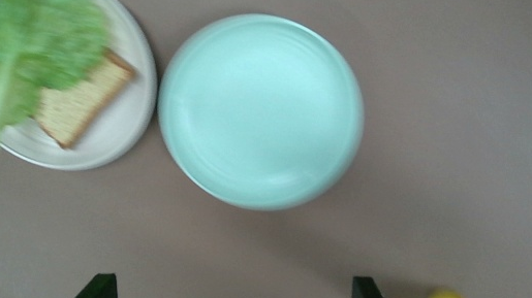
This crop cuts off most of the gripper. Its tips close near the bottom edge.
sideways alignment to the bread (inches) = left by 7
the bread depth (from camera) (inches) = 16
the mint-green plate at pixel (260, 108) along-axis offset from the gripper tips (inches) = 10
